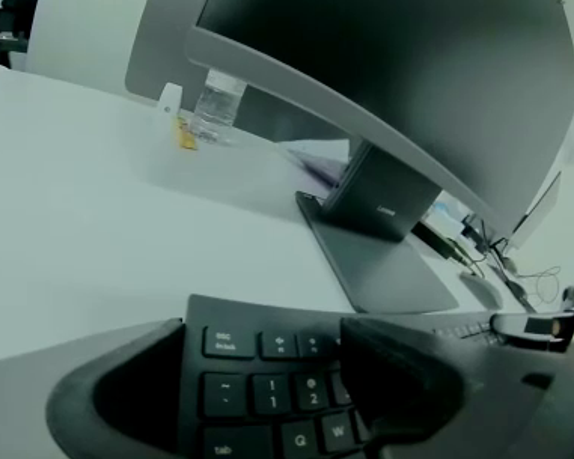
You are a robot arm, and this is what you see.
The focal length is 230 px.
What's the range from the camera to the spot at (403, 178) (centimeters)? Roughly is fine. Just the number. 26
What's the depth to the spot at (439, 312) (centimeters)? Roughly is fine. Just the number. 24
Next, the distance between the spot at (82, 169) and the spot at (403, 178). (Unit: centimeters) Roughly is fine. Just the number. 35
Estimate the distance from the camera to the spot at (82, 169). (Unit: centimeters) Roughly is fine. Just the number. 15
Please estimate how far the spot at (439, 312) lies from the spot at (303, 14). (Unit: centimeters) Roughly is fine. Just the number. 31
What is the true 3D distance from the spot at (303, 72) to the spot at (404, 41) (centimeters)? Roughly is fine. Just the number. 7
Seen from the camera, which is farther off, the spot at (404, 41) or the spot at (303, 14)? spot at (404, 41)
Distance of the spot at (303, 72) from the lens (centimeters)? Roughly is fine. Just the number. 11
